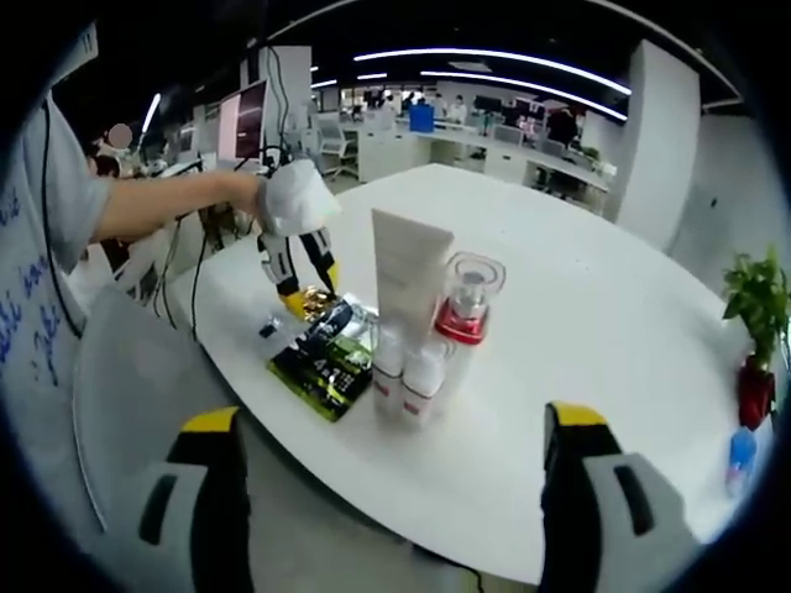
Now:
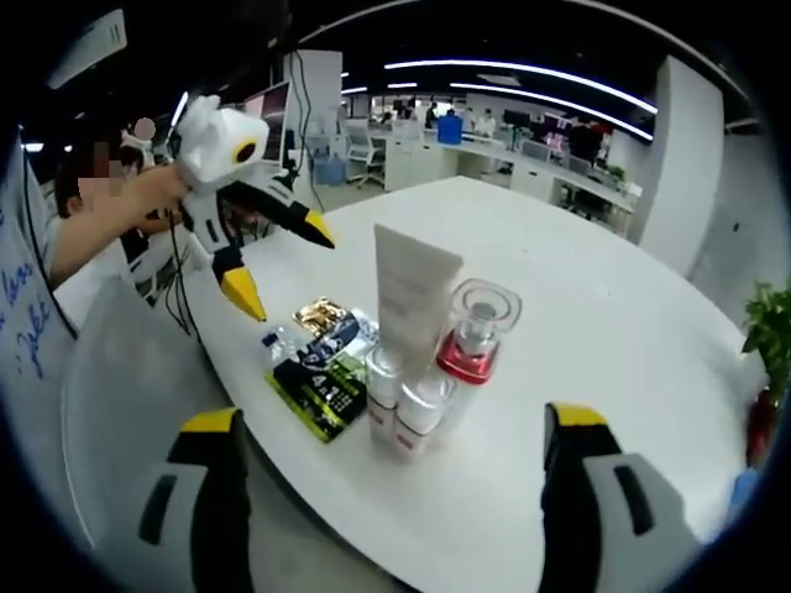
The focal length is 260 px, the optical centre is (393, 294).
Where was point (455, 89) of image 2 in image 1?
[425, 77]
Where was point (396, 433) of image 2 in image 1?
[402, 400]
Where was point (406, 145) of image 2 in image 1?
[378, 135]
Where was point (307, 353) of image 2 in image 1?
[305, 340]
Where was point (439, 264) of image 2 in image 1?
[433, 241]
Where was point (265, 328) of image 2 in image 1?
[260, 320]
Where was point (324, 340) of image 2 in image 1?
[320, 326]
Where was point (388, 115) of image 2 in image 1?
[358, 107]
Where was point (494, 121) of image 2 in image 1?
[466, 107]
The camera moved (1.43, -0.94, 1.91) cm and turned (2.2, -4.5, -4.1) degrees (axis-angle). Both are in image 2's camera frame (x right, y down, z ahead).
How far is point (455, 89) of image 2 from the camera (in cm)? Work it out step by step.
In image 1: (425, 77)
Lens distortion: too large to triangulate
Depth by eye ≈ 387.0 cm
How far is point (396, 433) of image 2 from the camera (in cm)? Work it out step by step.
In image 1: (402, 400)
Lens distortion: too large to triangulate
Depth by eye ≈ 17.9 cm
